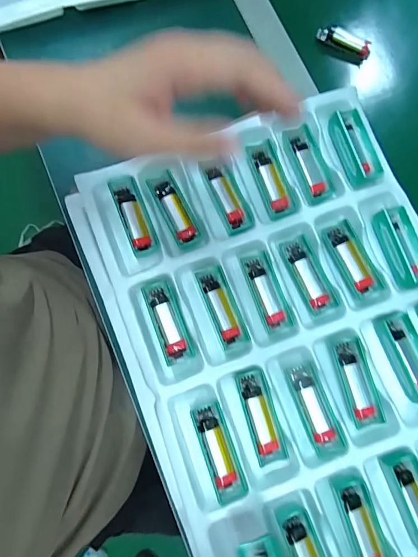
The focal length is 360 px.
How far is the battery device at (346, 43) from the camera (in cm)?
45.7
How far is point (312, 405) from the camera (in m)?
0.323
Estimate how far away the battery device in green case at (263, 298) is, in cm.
35.8
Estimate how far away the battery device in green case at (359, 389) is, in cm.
34.1
